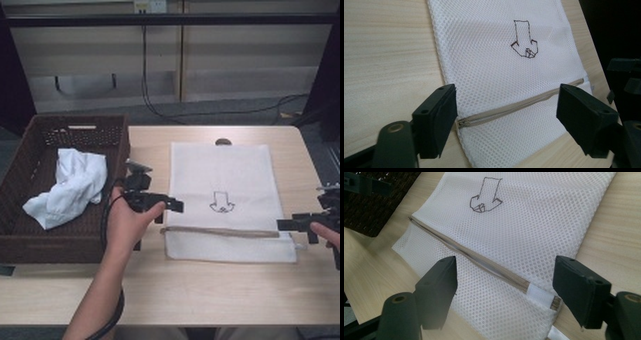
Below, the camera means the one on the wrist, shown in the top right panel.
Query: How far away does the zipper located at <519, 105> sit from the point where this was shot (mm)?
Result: 209
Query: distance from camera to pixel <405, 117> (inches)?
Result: 5.4
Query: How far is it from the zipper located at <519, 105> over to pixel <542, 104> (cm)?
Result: 4.8
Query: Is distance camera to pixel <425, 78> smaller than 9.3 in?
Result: yes
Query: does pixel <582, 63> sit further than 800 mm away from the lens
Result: no
